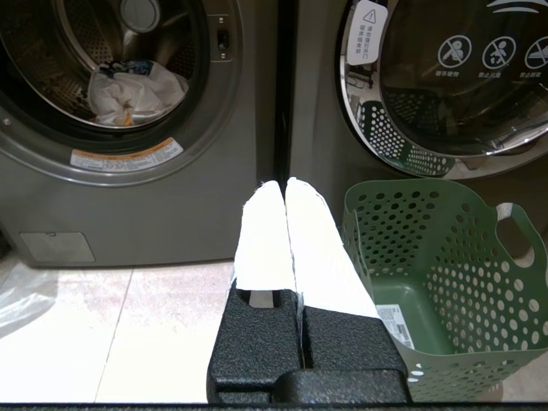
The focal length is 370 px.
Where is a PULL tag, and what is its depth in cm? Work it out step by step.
Location: (367, 26)
Edges: (350, 30), (381, 37)
Apparent size = sqrt((381 - 350)^2 + (37 - 30)^2) = 32 px
Actual size ≈ 5.2 cm
Depth = focal length * actual size / apparent size = 370 * 5.2 / 32 = 60.1 cm
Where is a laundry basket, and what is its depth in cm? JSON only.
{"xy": [471, 311], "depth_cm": 73.0}
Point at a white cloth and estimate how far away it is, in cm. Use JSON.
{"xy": [136, 90], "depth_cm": 86.6}
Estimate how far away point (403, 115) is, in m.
0.691
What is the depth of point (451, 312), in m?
0.790
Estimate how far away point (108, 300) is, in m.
0.913
